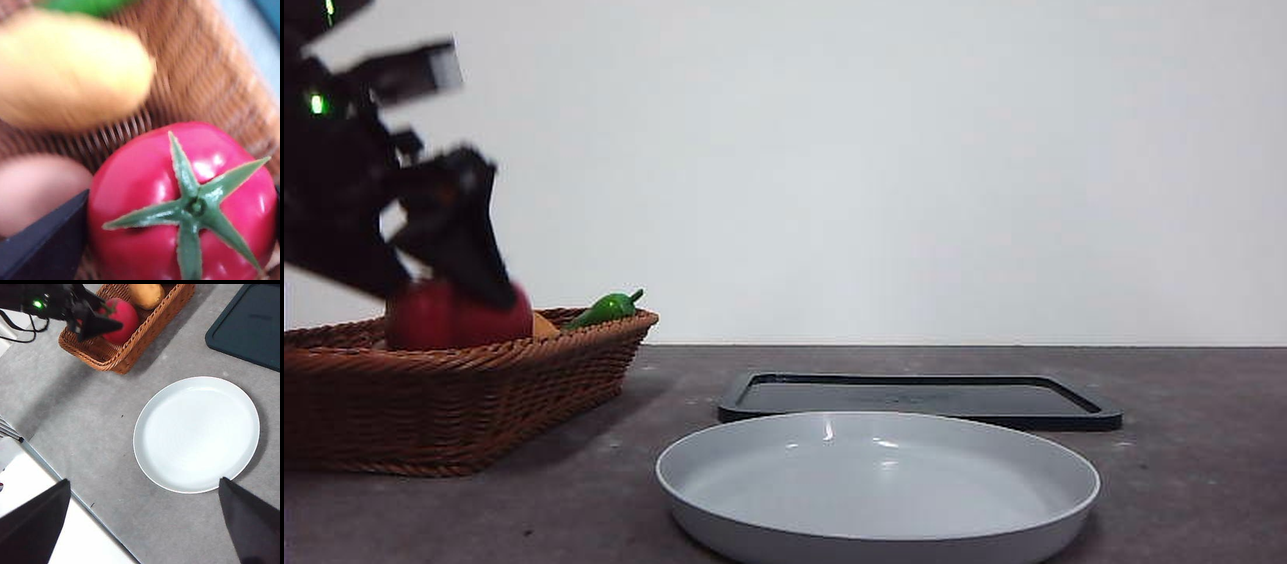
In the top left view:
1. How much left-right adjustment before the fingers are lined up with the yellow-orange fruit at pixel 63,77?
Left: 6.2 cm.
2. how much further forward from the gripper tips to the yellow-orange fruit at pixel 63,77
Roughly 4.4 cm.
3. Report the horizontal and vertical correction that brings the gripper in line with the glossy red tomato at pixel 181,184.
Left: 0.2 cm, up: 1.2 cm.
